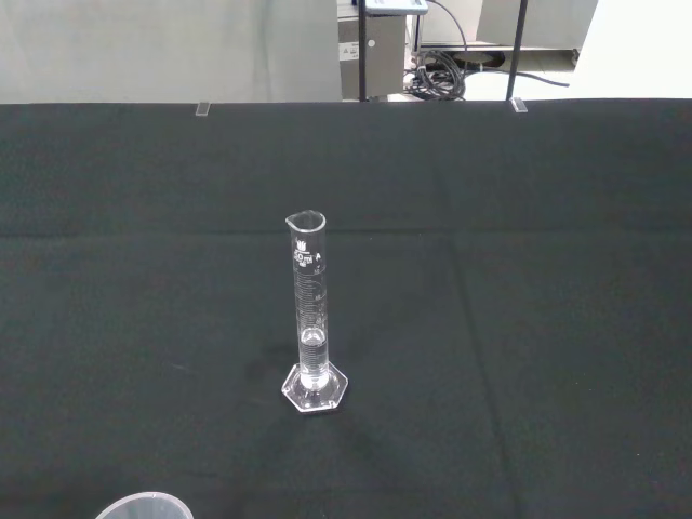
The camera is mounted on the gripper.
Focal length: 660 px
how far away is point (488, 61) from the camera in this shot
Roughly 2595 mm.
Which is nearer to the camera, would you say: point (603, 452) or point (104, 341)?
Point (603, 452) is nearer.
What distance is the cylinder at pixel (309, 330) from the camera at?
558 mm from the camera.
